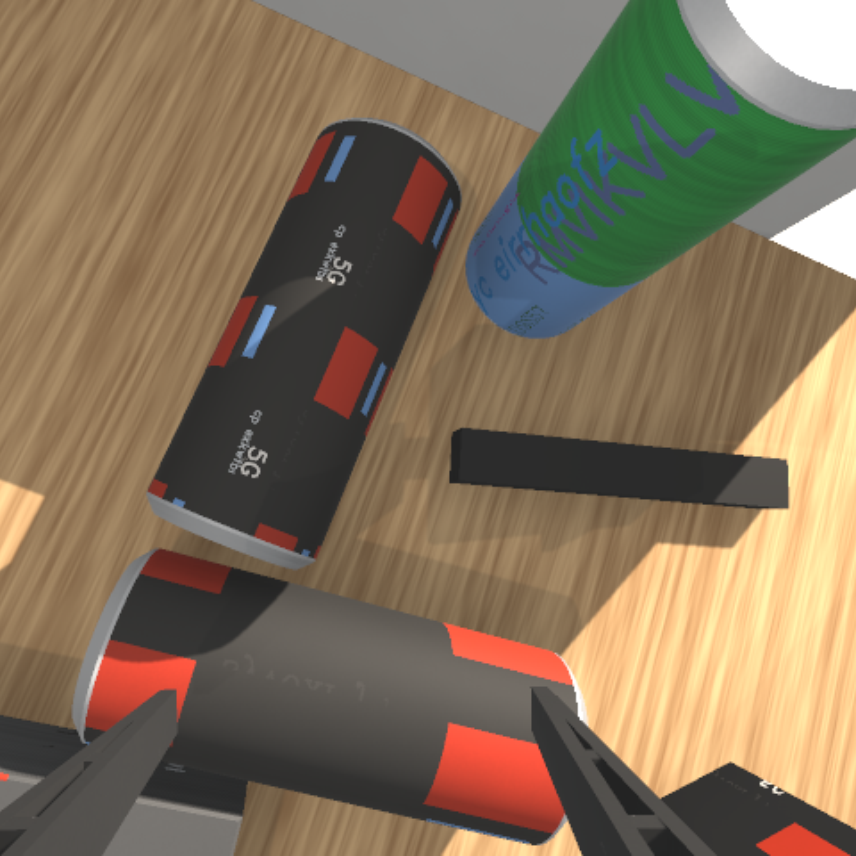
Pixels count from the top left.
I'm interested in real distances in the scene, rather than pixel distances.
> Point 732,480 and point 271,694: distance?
179 mm
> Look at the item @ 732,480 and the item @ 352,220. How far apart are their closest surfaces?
32 mm
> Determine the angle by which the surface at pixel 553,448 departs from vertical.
90 deg
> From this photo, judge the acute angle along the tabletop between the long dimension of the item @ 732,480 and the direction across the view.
3 deg
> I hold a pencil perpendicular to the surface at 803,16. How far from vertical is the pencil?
0 deg
